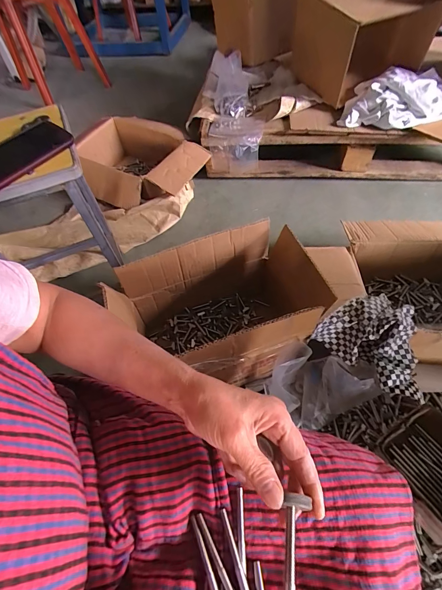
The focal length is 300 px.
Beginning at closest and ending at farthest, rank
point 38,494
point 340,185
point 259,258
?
point 38,494 → point 259,258 → point 340,185

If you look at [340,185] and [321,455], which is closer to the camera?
[321,455]

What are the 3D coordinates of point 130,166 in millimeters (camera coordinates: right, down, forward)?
(-375, -534, 1261)

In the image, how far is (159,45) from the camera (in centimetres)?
226.2

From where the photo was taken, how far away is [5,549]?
0.168m

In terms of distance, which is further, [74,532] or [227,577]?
[227,577]

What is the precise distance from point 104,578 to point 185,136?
1.210 meters

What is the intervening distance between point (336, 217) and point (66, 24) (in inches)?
62.94

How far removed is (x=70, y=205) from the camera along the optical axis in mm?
1152

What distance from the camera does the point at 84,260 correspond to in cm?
95.4

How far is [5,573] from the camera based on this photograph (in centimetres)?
16.5

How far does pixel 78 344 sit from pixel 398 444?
0.570 meters

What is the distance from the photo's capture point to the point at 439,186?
1.112m

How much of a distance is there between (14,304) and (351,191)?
3.689 ft

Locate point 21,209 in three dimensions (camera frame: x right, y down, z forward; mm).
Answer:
(-761, -326, 1158)

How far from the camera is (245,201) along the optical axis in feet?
3.698

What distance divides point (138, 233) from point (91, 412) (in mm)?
758

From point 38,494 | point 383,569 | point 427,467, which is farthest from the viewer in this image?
point 427,467

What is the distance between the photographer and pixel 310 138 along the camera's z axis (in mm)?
1044

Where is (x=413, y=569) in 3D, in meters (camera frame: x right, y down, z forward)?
(0.174, 0.247, 0.273)

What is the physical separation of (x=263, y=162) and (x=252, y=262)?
0.598 meters

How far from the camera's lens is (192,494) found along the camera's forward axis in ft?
0.988

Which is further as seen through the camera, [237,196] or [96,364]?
[237,196]
